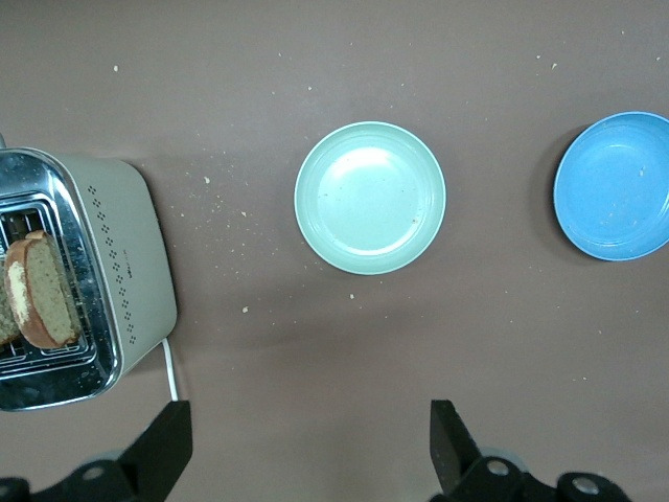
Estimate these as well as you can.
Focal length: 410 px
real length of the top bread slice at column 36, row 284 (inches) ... 3.8
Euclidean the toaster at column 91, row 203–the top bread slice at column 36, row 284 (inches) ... 3.5
